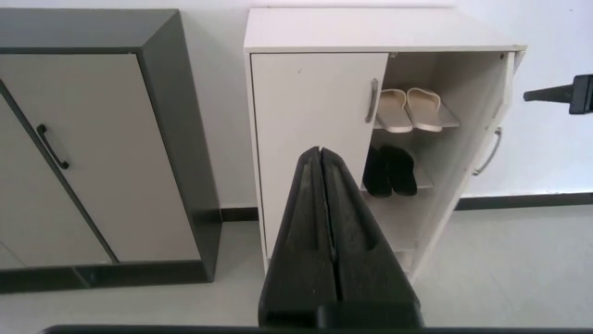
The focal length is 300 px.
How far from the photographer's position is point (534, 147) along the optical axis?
1.13 meters

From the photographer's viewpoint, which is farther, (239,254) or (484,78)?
(239,254)

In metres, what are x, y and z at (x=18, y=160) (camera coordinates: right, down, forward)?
(-0.584, -0.022, 0.657)

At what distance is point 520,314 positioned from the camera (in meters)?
1.00

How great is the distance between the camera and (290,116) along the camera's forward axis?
613mm

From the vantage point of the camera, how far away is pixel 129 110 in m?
0.58

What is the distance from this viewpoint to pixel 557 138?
43.37 inches

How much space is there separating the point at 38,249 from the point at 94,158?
43.4cm

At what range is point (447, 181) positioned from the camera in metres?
0.80

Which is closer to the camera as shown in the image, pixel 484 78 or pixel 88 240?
pixel 484 78

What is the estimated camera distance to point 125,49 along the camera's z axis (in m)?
0.51

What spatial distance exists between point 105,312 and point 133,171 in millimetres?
586

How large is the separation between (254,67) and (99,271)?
873 mm

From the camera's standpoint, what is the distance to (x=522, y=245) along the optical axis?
115.9cm

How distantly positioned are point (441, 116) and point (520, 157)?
623 millimetres

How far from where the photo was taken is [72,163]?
2.184 ft

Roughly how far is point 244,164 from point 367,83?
57.7cm

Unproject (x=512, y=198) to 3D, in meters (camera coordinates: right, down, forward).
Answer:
(0.903, 0.114, 1.275)

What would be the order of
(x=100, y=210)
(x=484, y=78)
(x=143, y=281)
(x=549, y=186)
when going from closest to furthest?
(x=484, y=78)
(x=100, y=210)
(x=143, y=281)
(x=549, y=186)

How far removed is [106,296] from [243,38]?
915 millimetres

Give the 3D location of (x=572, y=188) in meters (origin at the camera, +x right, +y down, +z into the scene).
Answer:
(1.176, 0.077, 1.308)

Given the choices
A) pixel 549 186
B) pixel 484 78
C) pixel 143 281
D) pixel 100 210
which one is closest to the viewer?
pixel 484 78
